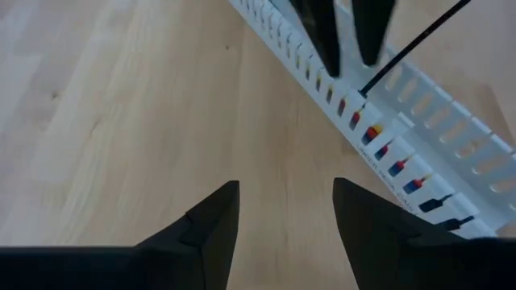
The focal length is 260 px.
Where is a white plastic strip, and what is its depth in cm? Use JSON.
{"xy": [427, 146], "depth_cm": 20.0}
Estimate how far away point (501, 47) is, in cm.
24.0
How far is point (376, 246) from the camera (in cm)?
7.2
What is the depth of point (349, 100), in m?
0.177
